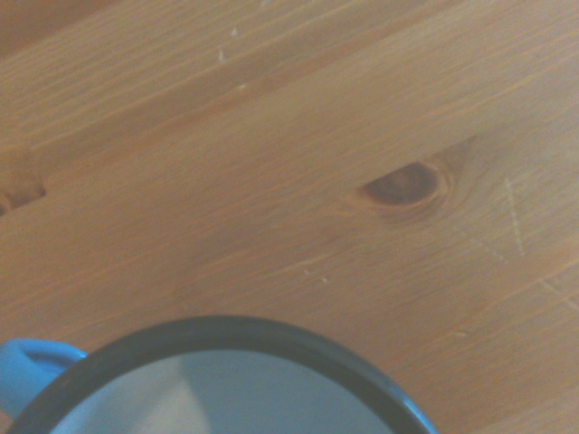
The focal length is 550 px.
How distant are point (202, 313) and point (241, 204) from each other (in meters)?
0.04

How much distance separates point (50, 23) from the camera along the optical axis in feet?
0.71

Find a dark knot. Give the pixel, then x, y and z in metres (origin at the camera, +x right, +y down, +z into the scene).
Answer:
(397, 183), at (0.040, -0.015, 0.199)

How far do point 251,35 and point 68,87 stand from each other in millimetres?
73

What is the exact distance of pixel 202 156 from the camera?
206mm

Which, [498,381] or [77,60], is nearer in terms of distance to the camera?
[498,381]

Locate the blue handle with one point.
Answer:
(23, 366)

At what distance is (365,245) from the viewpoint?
0.20m

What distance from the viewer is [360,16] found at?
20.8 centimetres

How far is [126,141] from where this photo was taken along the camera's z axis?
0.687 feet

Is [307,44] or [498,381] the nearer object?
[498,381]

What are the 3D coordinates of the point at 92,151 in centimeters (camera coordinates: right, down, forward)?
(-7.4, -2.8, 21.0)

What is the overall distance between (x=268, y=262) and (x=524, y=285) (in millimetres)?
90

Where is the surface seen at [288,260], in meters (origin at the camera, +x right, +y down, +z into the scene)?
(0.000, 0.014, 0.199)

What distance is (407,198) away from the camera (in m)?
0.20

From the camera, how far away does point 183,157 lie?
0.21 m

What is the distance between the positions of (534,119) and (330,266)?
0.09 meters

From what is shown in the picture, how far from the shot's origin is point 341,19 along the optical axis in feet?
0.68
